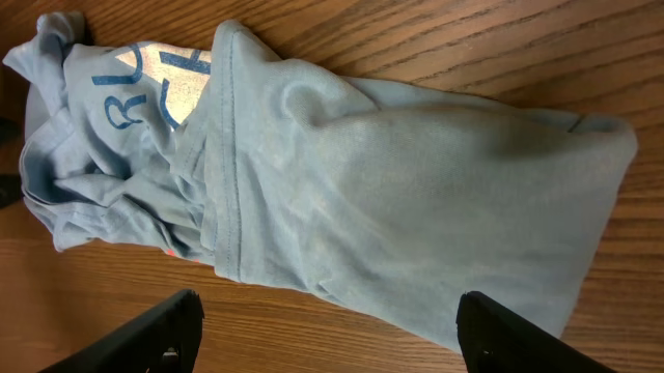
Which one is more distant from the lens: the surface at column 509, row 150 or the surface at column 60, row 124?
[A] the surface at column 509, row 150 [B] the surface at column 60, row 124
B
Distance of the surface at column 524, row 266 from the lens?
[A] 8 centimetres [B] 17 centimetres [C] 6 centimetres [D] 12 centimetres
B
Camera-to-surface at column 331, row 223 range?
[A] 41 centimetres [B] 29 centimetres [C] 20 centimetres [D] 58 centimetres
C
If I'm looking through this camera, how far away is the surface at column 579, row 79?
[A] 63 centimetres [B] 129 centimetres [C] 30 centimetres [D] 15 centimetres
D
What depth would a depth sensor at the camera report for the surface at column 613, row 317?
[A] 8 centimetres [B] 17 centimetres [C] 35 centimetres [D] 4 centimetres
B
